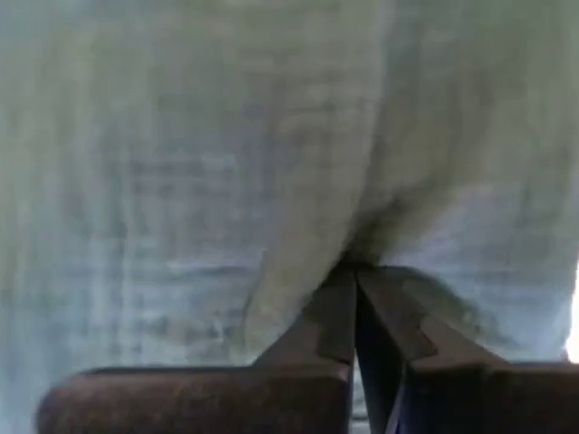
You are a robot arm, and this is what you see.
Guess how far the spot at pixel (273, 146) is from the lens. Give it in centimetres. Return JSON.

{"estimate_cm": 9.9}

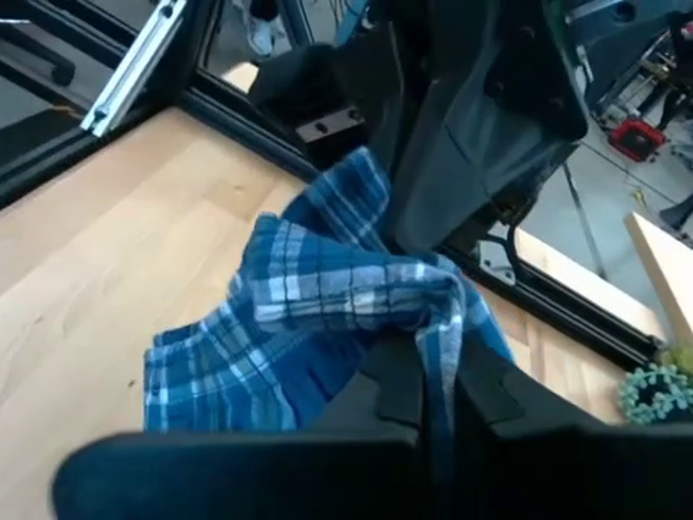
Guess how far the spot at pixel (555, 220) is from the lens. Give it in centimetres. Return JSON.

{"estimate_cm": 292.5}

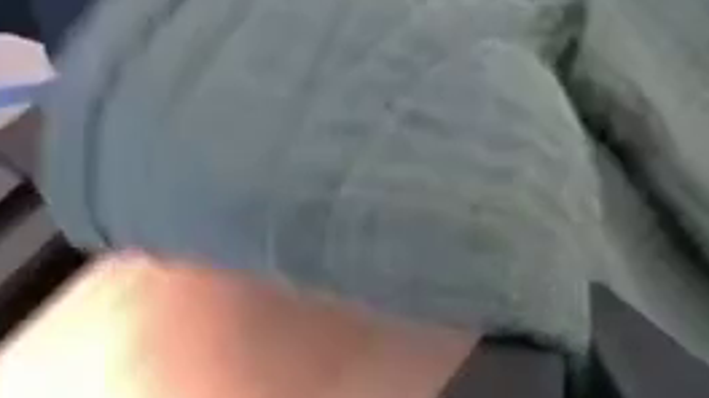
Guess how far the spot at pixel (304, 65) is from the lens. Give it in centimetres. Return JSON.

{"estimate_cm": 12.1}

